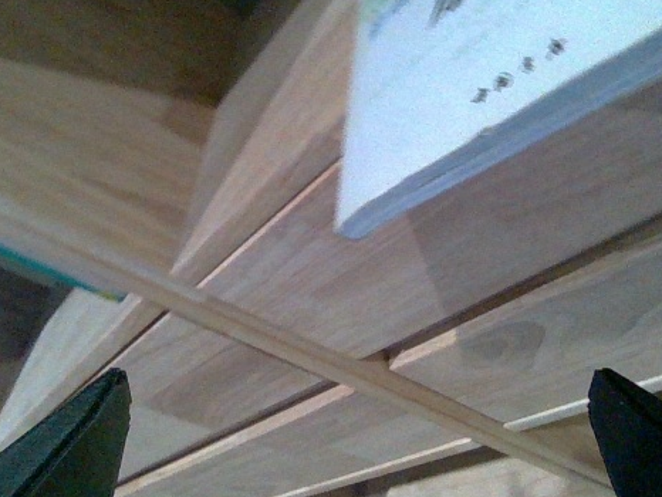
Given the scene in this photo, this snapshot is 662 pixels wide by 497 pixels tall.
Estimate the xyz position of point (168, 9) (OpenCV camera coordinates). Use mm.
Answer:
(-136, -201, 472)

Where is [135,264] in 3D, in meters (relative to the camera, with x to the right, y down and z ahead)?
(-0.116, 0.010, 0.332)

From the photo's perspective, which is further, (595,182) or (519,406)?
(519,406)

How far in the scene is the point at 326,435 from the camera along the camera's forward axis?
52.1cm

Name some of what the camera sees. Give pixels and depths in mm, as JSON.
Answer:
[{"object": "drawer fronts", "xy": [353, 279], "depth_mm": 322}, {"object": "paperback", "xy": [537, 44], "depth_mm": 137}]

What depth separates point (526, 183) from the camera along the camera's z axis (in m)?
0.26

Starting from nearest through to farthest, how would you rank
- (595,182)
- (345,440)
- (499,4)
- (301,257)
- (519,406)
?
1. (499,4)
2. (595,182)
3. (301,257)
4. (519,406)
5. (345,440)

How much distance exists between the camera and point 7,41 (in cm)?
34.7

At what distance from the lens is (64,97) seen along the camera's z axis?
35.3 centimetres

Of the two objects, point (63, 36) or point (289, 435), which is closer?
point (63, 36)

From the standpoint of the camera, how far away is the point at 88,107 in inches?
14.25

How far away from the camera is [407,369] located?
41.0 centimetres

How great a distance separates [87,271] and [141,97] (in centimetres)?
13.8

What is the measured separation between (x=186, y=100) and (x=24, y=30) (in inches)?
4.54

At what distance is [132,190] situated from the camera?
35.2 centimetres

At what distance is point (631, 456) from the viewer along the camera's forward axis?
3.54 inches

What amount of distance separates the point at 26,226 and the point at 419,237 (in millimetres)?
214

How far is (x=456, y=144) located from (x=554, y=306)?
0.22m
